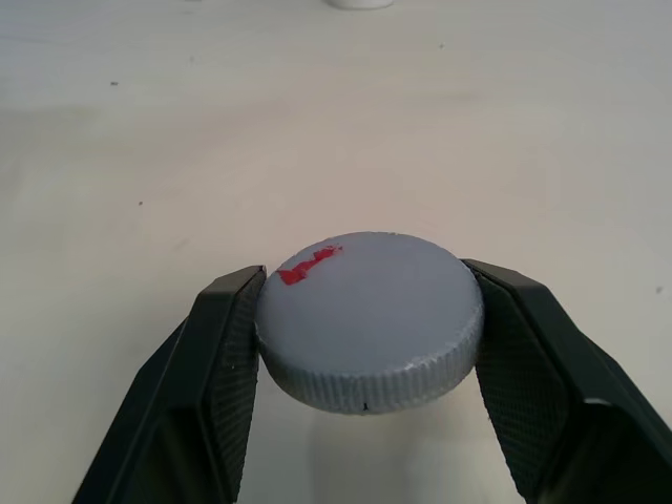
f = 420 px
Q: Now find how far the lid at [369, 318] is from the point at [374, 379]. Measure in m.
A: 0.013 m.
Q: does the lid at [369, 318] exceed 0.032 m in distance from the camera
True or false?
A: True.
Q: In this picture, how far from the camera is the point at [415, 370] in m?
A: 0.068 m.
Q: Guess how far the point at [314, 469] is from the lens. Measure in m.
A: 0.086 m.
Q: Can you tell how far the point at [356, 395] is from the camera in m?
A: 0.068 m.
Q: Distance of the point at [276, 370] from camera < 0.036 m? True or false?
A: False.
